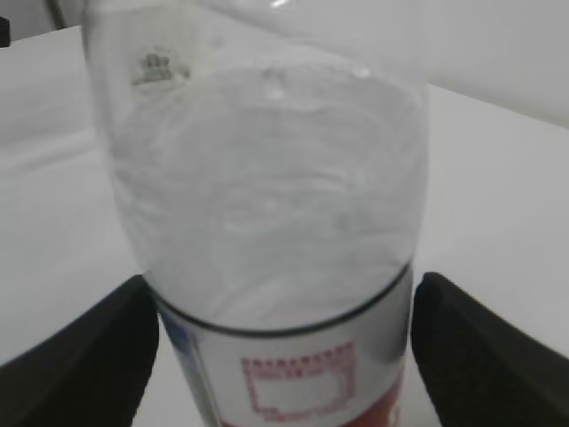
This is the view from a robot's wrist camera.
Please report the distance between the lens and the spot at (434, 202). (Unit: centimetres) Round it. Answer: 30cm
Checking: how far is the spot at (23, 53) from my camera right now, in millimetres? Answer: 688mm
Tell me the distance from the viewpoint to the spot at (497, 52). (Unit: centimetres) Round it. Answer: 39cm
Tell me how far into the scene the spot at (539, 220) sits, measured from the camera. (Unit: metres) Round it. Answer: 0.27m
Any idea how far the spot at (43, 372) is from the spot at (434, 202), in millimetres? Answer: 266mm
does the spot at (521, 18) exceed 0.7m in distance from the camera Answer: no
